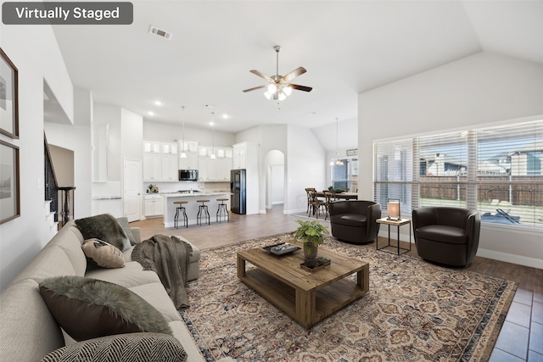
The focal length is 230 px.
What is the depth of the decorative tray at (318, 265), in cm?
239.8
